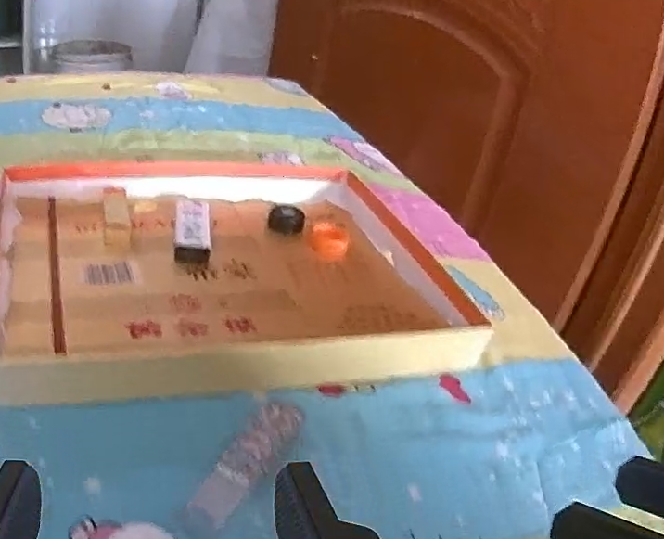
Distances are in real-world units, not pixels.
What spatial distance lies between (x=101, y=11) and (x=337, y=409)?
2.18 m

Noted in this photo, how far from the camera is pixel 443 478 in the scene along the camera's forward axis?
11.19 inches

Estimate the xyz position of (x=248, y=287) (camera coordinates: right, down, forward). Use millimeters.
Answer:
(-55, 12, 374)

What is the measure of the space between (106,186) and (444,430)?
31.1 cm

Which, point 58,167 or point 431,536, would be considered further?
point 58,167

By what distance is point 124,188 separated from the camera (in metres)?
0.42

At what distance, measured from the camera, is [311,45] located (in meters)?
1.15

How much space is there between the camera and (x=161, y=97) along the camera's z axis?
70.2 centimetres

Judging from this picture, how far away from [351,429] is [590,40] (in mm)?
651

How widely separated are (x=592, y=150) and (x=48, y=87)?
2.428 feet

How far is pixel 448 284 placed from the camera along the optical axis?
399 millimetres

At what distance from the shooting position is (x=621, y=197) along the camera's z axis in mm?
720

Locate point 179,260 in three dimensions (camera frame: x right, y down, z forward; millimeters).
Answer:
(-104, -7, 381)

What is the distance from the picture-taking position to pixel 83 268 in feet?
1.14

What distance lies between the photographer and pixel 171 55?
7.178ft

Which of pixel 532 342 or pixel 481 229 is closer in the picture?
pixel 532 342

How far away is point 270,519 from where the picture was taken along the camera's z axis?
23.7 centimetres

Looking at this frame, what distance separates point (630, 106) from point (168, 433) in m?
0.69

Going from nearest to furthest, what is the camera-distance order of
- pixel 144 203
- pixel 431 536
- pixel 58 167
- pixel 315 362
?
pixel 431 536
pixel 315 362
pixel 58 167
pixel 144 203

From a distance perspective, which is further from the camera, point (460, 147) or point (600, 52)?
point (460, 147)

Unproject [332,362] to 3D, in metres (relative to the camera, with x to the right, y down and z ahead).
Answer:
(0.001, 0.050, 0.310)

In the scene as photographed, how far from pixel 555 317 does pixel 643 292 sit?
0.15 metres

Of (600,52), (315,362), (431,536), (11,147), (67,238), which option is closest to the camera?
(431,536)
